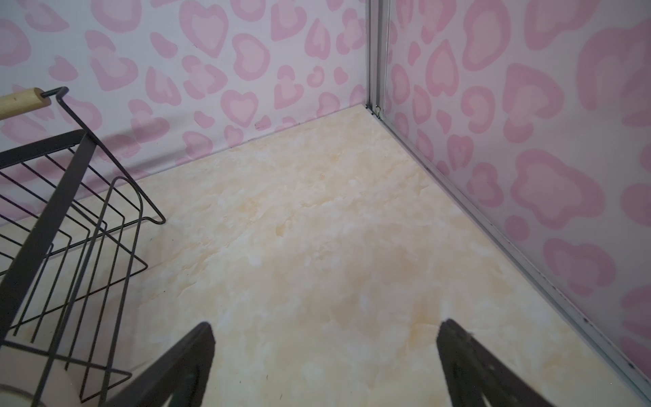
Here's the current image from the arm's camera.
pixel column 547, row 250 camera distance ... 27.8 cm
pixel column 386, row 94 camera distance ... 51.3 cm
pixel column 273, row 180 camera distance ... 39.8 cm
